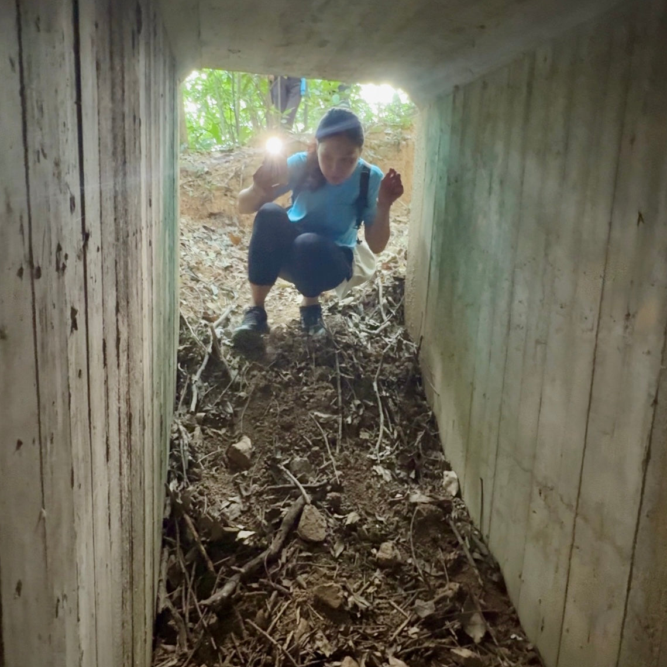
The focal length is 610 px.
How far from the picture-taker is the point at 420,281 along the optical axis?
338cm

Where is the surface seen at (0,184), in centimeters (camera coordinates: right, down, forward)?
(-33, -15, 61)

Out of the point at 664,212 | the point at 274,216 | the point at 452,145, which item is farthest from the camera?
the point at 274,216

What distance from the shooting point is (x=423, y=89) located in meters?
3.16

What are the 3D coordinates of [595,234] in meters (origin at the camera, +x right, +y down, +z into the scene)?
(0.72, -0.27, 1.65)

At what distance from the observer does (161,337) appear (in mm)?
2149

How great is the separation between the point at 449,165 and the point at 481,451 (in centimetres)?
137

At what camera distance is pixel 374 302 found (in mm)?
3893

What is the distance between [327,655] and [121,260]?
150 centimetres

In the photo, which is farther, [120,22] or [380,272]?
[380,272]

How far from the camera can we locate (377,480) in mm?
2740

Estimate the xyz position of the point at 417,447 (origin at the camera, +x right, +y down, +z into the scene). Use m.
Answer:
(0.40, 0.54, 2.92)

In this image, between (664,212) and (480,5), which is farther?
(480,5)

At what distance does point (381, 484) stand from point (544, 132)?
1599mm

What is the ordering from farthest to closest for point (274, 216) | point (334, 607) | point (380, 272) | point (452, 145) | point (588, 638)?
1. point (380, 272)
2. point (274, 216)
3. point (452, 145)
4. point (334, 607)
5. point (588, 638)

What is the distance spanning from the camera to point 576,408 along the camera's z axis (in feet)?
5.70

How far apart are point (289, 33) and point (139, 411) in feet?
5.30

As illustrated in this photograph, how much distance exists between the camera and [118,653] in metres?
1.26

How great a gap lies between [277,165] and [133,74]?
2.05m

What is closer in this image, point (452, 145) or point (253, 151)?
point (452, 145)

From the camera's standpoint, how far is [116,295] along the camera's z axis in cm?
115

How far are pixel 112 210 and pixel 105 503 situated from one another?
0.52 metres

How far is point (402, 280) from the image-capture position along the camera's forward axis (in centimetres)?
392
